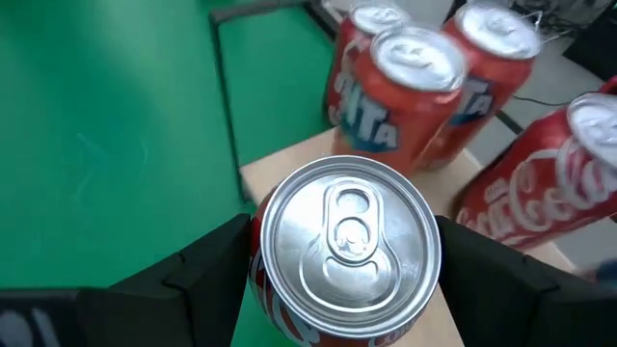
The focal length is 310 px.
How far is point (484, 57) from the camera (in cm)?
18.7
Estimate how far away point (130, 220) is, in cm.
27.3
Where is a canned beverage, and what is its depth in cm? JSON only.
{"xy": [403, 99], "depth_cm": 16.4}
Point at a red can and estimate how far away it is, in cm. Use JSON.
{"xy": [541, 193], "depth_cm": 17.3}
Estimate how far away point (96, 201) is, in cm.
27.8
